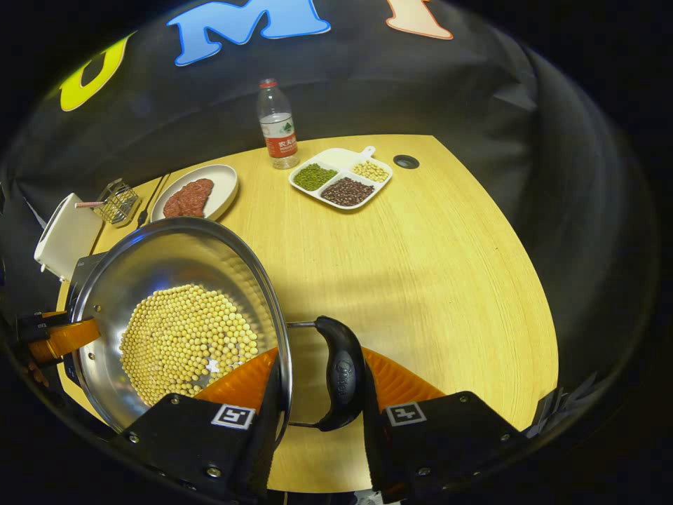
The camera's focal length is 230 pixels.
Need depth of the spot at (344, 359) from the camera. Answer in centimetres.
About 10.4 cm from the camera.
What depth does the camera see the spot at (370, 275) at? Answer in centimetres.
Depth: 29.0 cm.
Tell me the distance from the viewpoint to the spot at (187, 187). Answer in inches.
I'd estimate 15.1 in.
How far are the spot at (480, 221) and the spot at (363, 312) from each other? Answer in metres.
About 0.266 m.
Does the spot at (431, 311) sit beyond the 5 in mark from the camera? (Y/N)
Y
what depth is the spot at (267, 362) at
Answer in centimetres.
11.1 cm or so.
